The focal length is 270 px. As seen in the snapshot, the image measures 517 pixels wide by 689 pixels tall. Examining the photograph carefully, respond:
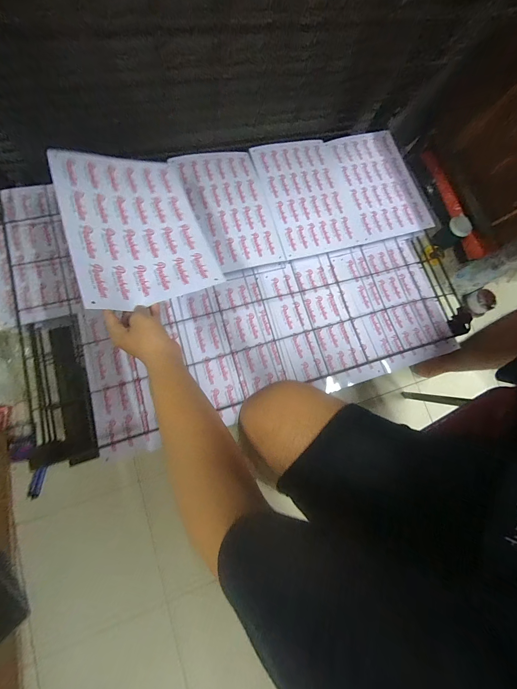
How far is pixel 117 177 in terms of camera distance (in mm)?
501

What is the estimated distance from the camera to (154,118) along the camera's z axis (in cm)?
59.2

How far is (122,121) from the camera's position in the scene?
1.899 ft

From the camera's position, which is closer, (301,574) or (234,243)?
(301,574)

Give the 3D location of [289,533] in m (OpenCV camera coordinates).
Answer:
(0.029, 0.178, 0.256)

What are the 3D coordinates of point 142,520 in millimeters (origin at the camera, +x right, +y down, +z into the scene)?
(-322, 492, 761)

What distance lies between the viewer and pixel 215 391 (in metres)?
0.604

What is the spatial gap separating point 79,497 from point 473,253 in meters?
1.468

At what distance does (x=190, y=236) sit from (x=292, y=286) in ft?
0.949

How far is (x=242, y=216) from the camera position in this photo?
26.50 inches

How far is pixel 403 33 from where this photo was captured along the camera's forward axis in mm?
522

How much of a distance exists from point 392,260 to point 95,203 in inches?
27.87

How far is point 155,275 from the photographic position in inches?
17.73

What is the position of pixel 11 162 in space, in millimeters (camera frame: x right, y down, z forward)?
(-525, -387, 586)

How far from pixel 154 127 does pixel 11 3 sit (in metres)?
0.245

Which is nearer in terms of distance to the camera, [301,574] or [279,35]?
[301,574]

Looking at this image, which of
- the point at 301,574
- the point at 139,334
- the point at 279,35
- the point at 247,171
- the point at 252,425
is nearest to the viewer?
the point at 301,574

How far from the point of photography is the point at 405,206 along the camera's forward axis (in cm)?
74.8

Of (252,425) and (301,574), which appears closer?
(301,574)

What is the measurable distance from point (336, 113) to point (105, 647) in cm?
146.9

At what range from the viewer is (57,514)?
0.699 m

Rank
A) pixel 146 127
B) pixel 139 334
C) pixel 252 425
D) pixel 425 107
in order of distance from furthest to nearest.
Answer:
pixel 425 107
pixel 146 127
pixel 139 334
pixel 252 425

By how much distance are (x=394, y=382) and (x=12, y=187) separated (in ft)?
3.795
